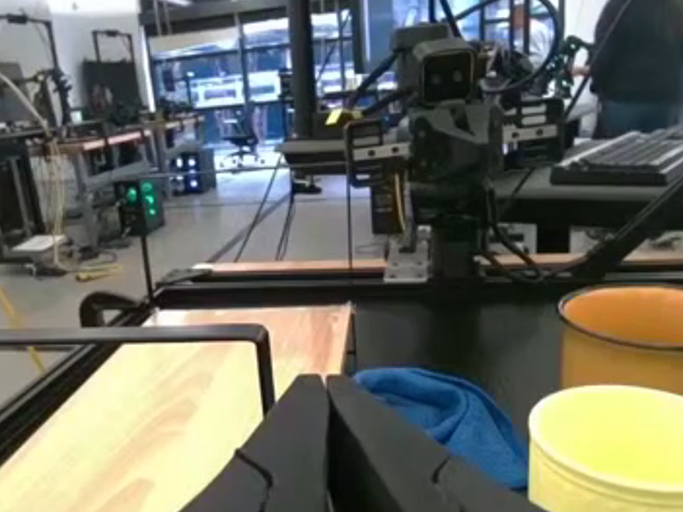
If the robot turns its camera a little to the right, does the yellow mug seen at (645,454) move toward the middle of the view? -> yes
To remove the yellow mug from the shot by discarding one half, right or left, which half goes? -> right
